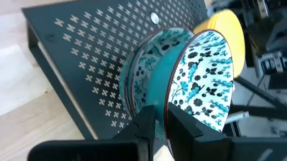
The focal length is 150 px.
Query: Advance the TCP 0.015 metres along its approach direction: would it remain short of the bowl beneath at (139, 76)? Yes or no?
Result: Yes
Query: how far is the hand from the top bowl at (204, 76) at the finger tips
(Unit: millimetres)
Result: Roughly 98 millimetres
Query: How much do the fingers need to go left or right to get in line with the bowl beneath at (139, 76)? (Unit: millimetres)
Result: Left by 15 millimetres
